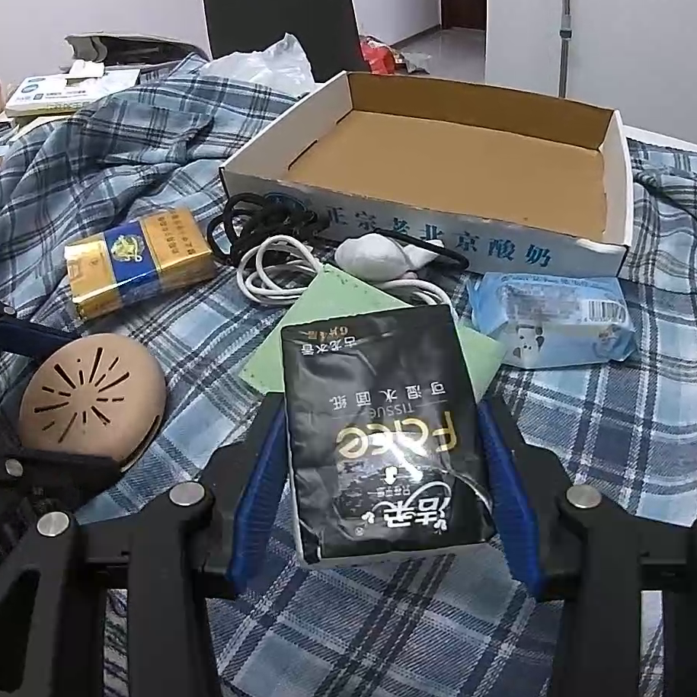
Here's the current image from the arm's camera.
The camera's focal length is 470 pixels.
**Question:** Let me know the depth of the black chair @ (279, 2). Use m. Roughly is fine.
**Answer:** 0.94 meters

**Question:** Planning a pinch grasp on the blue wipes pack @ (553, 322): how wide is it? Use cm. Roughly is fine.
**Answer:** 4 centimeters

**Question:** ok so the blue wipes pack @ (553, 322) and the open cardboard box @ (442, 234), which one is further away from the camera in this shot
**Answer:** The open cardboard box

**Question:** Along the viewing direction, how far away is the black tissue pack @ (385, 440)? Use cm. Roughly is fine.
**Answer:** 11 centimeters

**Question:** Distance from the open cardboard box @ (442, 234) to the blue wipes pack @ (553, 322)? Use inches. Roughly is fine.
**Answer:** 3 inches

